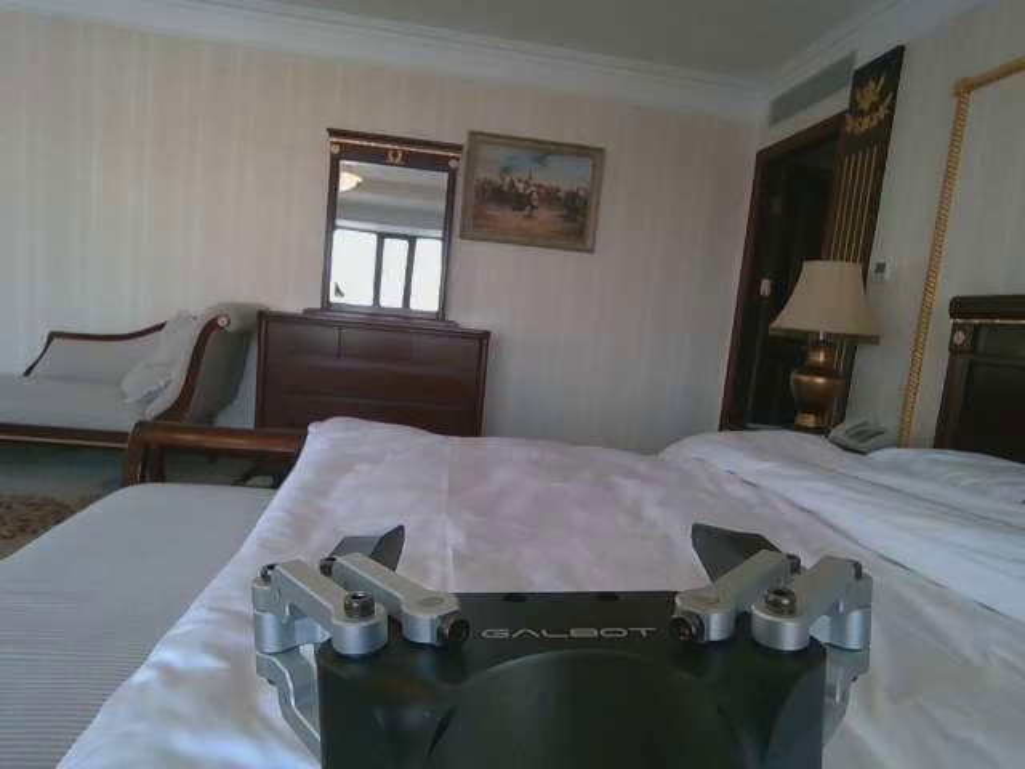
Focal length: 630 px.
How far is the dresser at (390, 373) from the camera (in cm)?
310.8
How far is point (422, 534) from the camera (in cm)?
96.7
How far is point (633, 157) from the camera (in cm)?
366.9
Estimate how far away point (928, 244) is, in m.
2.393
